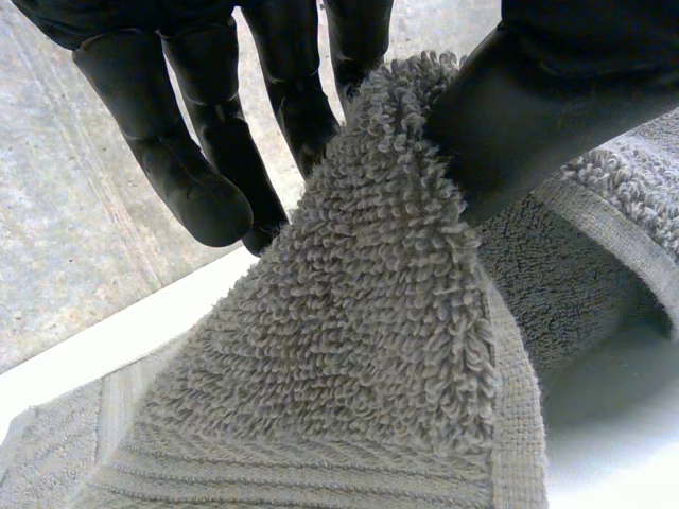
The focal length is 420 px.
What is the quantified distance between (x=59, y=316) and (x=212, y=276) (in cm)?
19.1

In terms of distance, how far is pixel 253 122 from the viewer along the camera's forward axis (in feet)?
2.25

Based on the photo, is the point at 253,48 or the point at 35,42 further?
the point at 253,48

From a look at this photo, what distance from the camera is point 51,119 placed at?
50.6cm

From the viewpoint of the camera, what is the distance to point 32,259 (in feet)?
1.63

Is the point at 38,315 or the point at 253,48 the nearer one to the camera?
the point at 38,315

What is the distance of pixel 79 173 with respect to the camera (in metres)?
0.53

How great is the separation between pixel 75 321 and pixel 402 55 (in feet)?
2.65

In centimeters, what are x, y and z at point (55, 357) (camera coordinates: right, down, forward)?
(-33.1, 11.6, 48.0)

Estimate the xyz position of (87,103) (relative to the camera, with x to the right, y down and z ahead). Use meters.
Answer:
(-0.326, -0.199, 0.531)

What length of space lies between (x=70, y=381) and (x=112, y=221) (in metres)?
0.22

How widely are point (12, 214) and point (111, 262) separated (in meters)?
0.12

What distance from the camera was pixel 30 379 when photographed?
0.45m

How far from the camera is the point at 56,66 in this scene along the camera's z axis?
509mm

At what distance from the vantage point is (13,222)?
48.5 centimetres

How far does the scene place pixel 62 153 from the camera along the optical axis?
51.4 cm

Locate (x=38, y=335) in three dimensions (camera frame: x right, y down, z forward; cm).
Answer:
(-36.8, 9.5, 50.2)

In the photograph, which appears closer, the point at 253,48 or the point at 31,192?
the point at 31,192

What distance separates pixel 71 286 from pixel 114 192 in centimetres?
13.3

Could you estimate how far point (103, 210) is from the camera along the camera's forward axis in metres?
0.55
